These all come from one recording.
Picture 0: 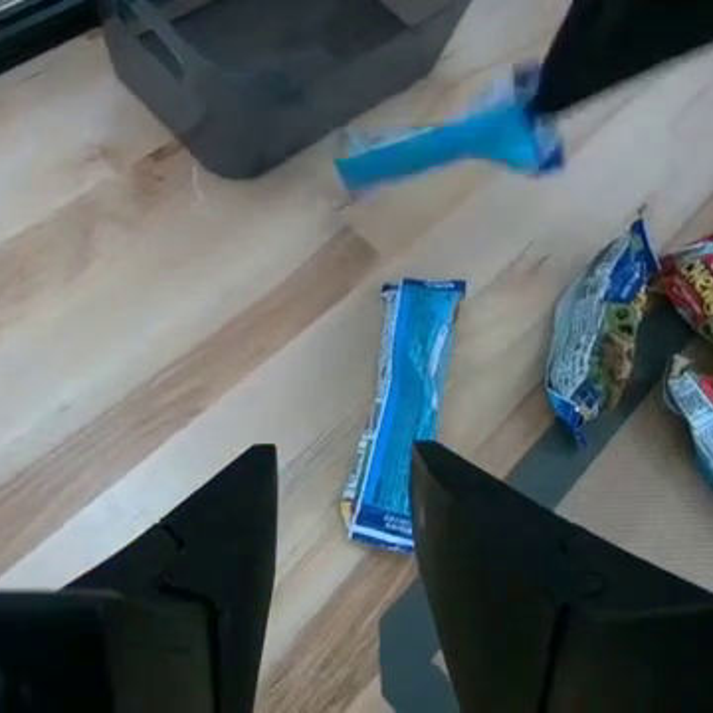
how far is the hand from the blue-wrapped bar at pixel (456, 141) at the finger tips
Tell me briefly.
About 0.187 meters straight-line.

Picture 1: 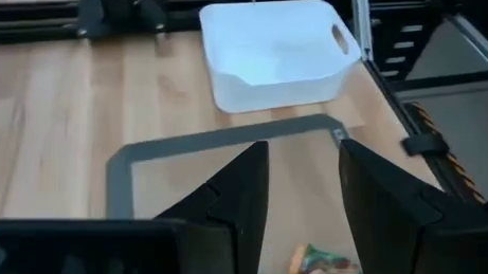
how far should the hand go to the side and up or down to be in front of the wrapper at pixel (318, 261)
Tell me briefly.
Jog 0.030 meters right and 0.203 meters down.

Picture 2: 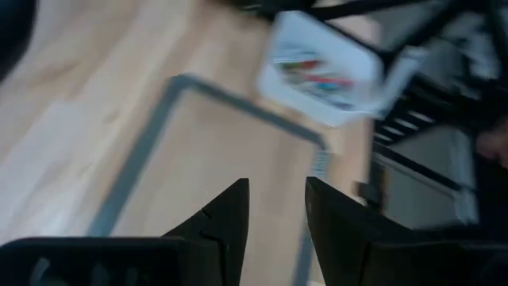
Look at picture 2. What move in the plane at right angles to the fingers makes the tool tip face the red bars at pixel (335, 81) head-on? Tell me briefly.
The offset is 0.141 meters right and 0.003 meters up.

